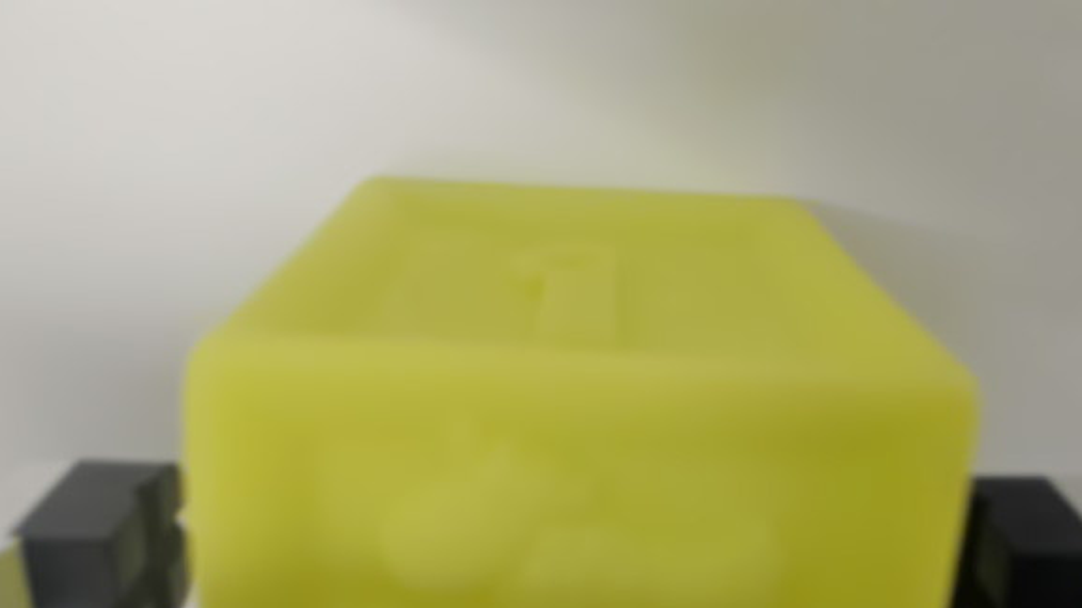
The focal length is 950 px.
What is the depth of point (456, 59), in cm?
11.0
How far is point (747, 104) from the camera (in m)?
0.111
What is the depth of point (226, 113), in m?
0.112
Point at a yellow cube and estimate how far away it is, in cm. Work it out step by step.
Position in the image: (527, 439)
Edges: (189, 435), (971, 435)
Span in pixels = 971 − 189 = 782 px
Real span ≈ 5.4 cm
Depth = focal length × real span ÷ span in pixels = 950 × 5.4 ÷ 782 = 6.6 cm
